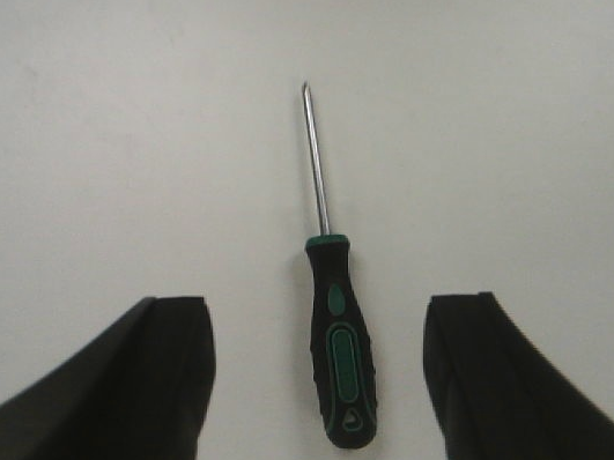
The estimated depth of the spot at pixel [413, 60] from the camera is 36.0 cm.
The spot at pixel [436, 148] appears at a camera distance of 35.0 cm.
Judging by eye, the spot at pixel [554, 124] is 35.3 cm from the camera.
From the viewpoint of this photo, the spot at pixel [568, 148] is 35.0 cm away.
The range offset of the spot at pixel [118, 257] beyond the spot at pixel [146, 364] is 24.3 cm.
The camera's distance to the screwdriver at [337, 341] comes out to 29.7 cm.
